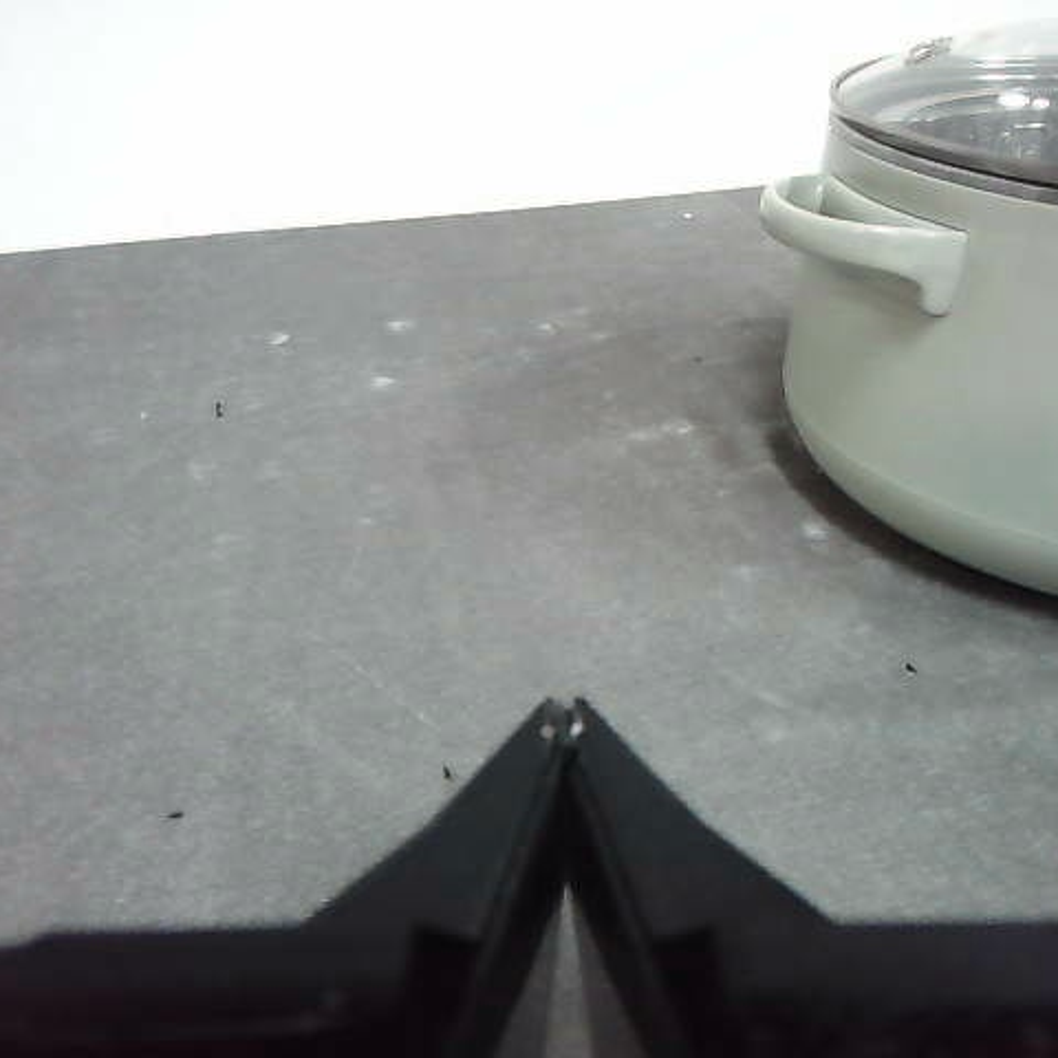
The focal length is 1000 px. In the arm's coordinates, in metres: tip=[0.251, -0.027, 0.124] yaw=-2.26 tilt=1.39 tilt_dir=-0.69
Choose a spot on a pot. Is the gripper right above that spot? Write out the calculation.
Pot: pixel (1043, 375)
Spot straight below the gripper: below the image
Error right in the image ≈ 0.135 m
Error up in the image ≈ 0.165 m
Image right, in the arm's axes = (cos(yaw), sin(yaw)) = (cos(-2.26), sin(-2.26)) = (-0.636, -0.772)
Image up, in the arm's axes = (-sin(yaw), cos(yaw)) = (0.772, -0.636)
Move = error right × image right + error up × image up = 0.135 × (-0.636, -0.772) + 0.165 × (0.772, -0.636) = (0.042, -0.209) m
New position = tip + move = (0.251, -0.027) + (0.042, -0.209) = (0.293, -0.236) m
Length of the move = √(0.042² + (-0.209)²) = 0.213 m
Lined up (within 0.02 m)? 0.213 ≥ 0.02, so no
